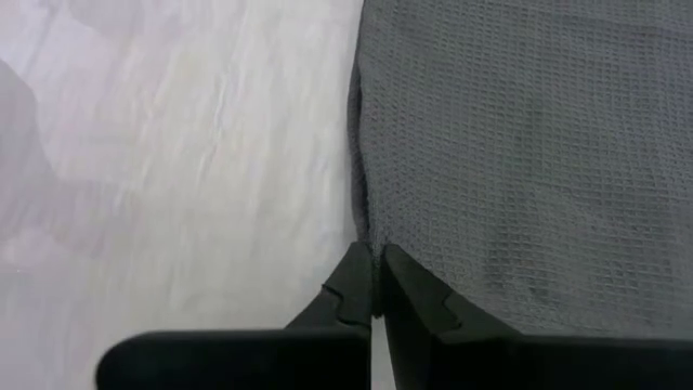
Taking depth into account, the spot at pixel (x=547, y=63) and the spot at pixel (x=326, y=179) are 0.116 m apart.
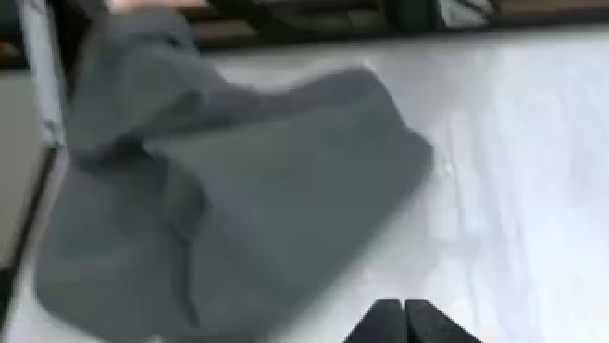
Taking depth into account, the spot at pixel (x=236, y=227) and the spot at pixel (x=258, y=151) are 0.067 m apart.
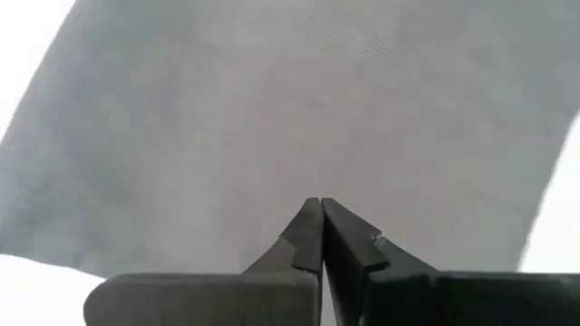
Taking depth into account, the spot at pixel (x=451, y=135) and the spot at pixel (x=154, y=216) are 0.215 m apart.
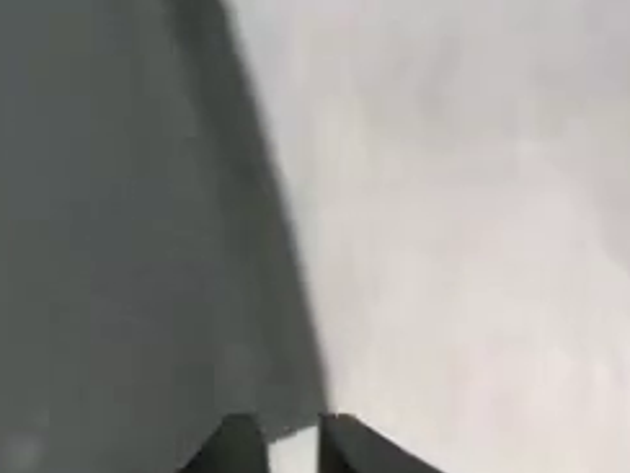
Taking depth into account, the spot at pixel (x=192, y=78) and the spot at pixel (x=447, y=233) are 0.108 m apart.
